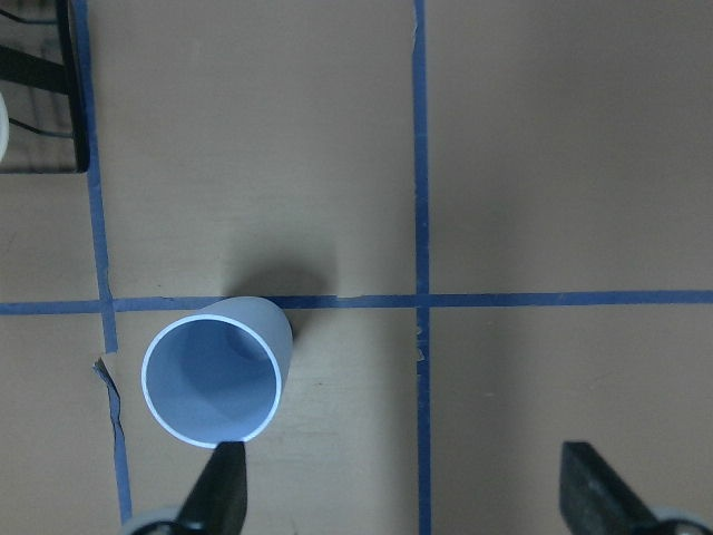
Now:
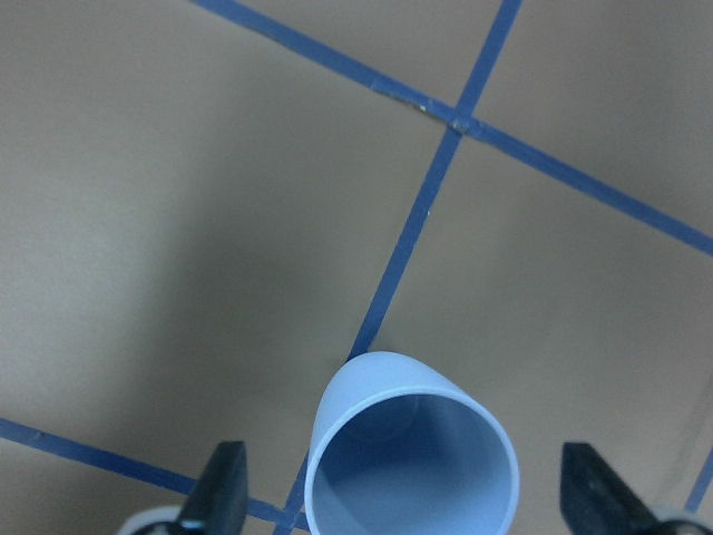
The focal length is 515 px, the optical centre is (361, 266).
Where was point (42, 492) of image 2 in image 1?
[614, 341]
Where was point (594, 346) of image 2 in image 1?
out of view
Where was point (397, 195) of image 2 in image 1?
out of view
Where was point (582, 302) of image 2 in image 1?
out of view
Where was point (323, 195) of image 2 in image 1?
out of view
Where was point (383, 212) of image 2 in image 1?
out of view
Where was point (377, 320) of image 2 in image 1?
out of view
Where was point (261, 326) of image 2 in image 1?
out of view
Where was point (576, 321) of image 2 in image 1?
out of view
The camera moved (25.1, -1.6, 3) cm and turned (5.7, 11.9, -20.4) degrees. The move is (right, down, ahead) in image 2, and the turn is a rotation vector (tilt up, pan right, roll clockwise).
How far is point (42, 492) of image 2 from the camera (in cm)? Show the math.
Same point in image 1: (614, 341)
Lens distortion: small
Corrected for the turn = (614, 341) rotated by (-5.7, -11.9, 20.4) degrees = (451, 449)
Shift in x = 451 - 42 = 409 px
Pixels from centre = 451 - 361 = 90 px
Depth = (focal length * move right - pixels from centre * move ahead) / shift = (515 * 25.1 - 90 * 3) / 409 = (12926.5 - 270) / 409 = 12656.5 / 409 = 30.9 cm
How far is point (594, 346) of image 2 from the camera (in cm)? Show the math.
Same point in image 1: out of view, so can't triangulate
Depth ~ 34.9 cm
